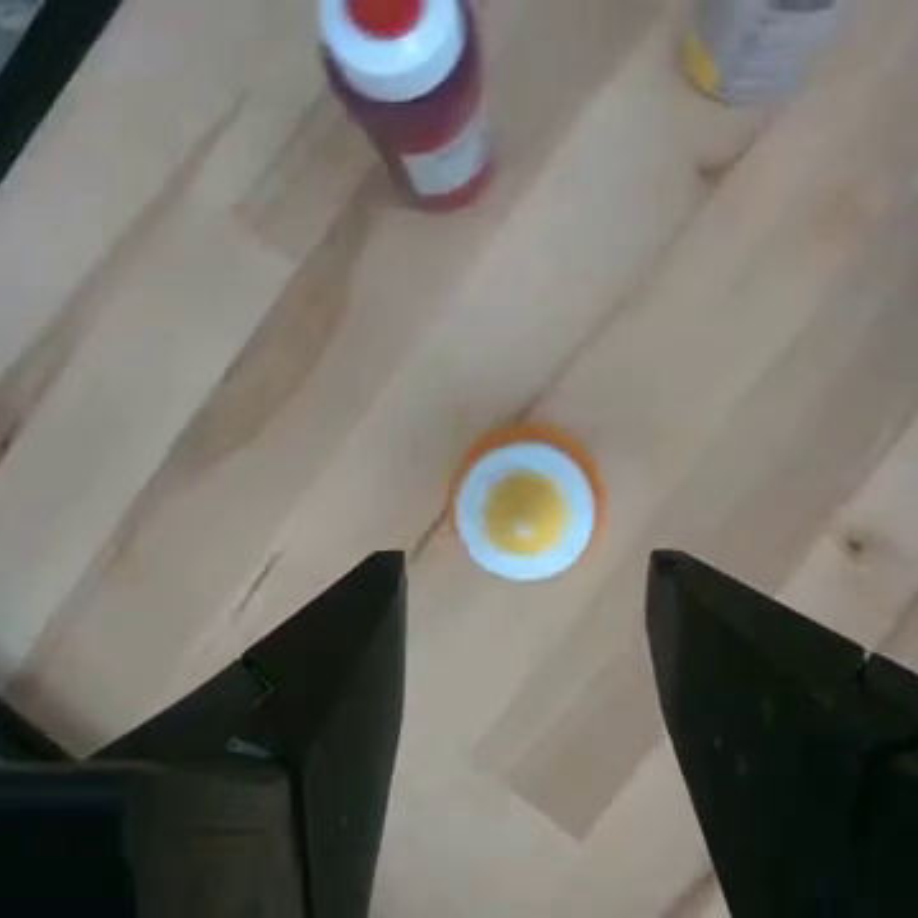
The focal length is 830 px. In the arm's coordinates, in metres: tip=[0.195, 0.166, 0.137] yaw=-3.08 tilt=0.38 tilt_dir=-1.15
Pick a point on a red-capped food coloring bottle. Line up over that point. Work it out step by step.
Red-capped food coloring bottle: pixel (399, 42)
Going straight down, the gripper lands at: (564, 517)
Error right in the picture ≈ -0.029 m
Error up in the picture ≈ 0.098 m
Picture right, in the arm's axes = (cos(yaw), sin(yaw)) = (cos(-3.08), sin(-3.08)) = (-0.998, -0.062)
Picture up, in the arm's axes = (-sin(yaw), cos(yaw)) = (0.062, -0.998)
Move = error right × picture right + error up × picture up = -0.029 × (-0.998, -0.062) + 0.098 × (0.062, -0.998) = (0.035, -0.096) m
Goal = tip + move = (0.195, 0.166) + (0.035, -0.096) = (0.230, 0.070) m
Distance to move = √(0.035² + (-0.096)²) = 0.102 m
Lined up to begin with (within 0.02 m)? 0.102 ≥ 0.02, so no
